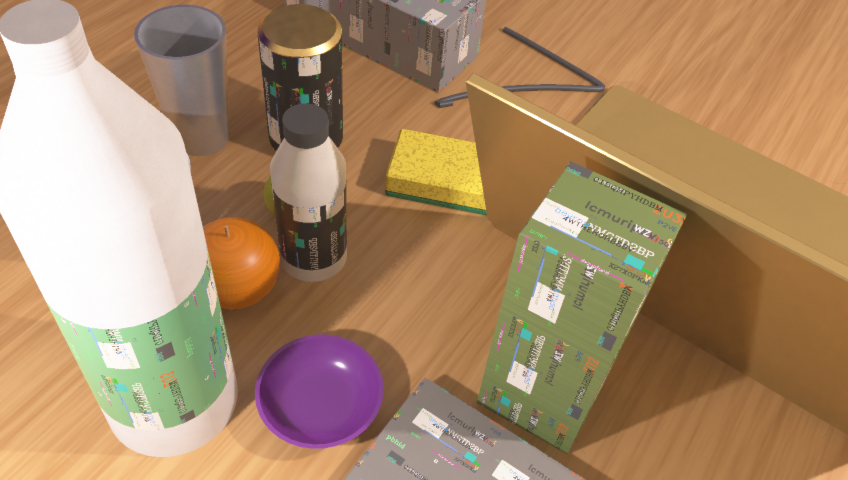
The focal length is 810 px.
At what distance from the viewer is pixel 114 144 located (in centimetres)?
35.0

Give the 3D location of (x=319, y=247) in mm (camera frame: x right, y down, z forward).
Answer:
(-77, 6, 601)

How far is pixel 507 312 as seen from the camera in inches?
18.98

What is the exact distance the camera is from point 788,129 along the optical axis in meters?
0.79

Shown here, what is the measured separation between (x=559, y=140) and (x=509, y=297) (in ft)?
0.32

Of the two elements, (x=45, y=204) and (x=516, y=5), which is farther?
(x=516, y=5)

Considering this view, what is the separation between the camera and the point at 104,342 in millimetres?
425

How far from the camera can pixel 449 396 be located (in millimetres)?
560

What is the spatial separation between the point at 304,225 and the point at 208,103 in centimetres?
15.9

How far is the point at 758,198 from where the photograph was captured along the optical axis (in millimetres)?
707

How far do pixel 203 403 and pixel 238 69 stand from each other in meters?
0.39

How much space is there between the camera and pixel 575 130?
466mm

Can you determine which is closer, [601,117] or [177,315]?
[177,315]

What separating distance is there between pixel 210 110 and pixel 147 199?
0.32 metres

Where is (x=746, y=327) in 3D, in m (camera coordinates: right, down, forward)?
(0.213, 0.058, 0.535)

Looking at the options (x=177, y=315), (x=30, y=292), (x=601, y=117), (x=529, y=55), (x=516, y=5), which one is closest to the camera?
(x=177, y=315)

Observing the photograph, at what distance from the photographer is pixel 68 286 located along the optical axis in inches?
15.28
